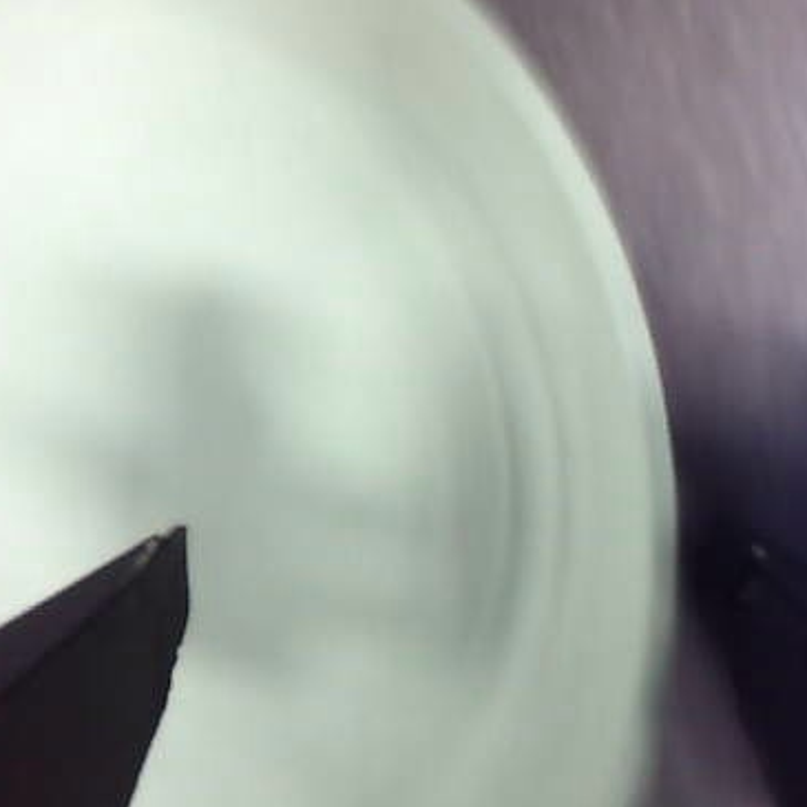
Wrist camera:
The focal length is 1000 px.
**Question:** Compute the displacement from the fingertips to the plate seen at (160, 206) in the end-effector frame. Use mm. Just the number. Positive means right and up and forward.
**Answer:** [-49, 36, 52]

